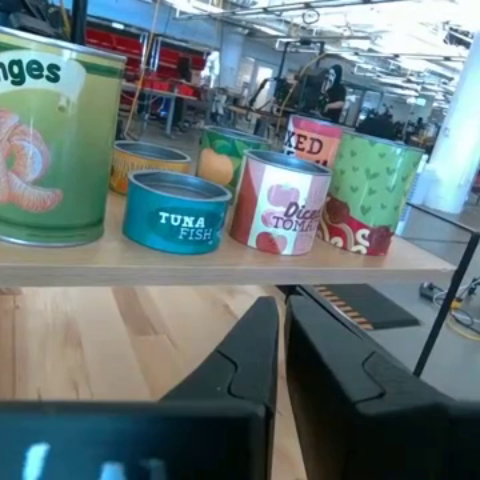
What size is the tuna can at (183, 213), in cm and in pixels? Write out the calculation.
Real size: about 6.5 cm
Opposite edges: (125, 205), (225, 219)
Apparent size = sqrt((225 - 125)^2 + (219 - 205)^2) = 101 px
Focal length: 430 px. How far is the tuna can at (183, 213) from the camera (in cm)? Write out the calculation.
Depth = focal length * real size / apparent size = 430 * 6.5 / 101 = 27.7 cm
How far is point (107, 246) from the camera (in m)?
0.257
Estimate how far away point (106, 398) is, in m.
0.359
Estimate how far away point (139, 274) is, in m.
0.243
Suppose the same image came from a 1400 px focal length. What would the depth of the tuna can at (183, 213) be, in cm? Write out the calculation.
Depth = focal length * real size / apparent size = 1400 * 6.5 / 101 = 90.1 cm
